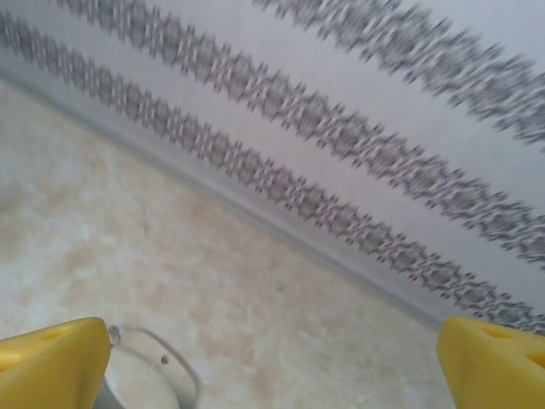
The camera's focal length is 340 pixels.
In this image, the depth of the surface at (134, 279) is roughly 43.8 centimeters.
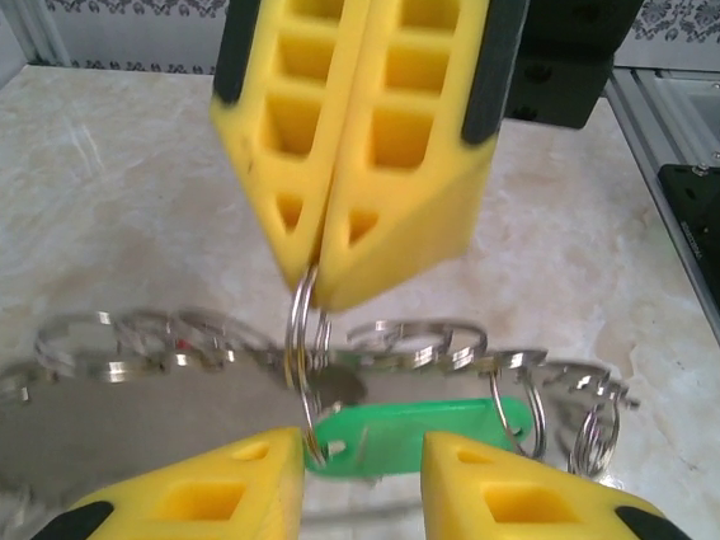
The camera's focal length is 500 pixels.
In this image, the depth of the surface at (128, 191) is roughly 45.5 centimeters.
